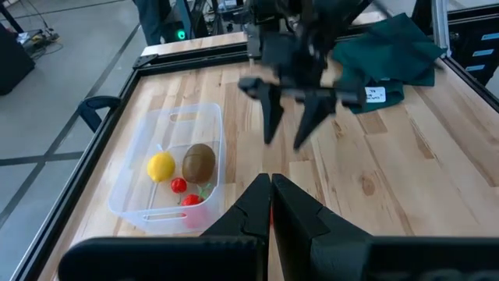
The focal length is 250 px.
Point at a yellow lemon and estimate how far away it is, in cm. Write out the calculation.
Location: (161, 162)
Edge pixels: (161, 152), (161, 181)
Span in the image = 181 - 152 = 29 px
Actual span ≈ 4.9 cm
Depth = focal length × actual span / span in the image = 250 × 4.9 / 29 = 42.2 cm
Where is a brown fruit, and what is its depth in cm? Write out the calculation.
Location: (198, 163)
Edge pixels: (198, 144), (198, 183)
Span in the image = 183 - 144 = 39 px
Actual span ≈ 6.3 cm
Depth = focal length × actual span / span in the image = 250 × 6.3 / 39 = 40.4 cm
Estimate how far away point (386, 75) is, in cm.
49.3
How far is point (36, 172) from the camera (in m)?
1.796
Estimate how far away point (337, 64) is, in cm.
60.0
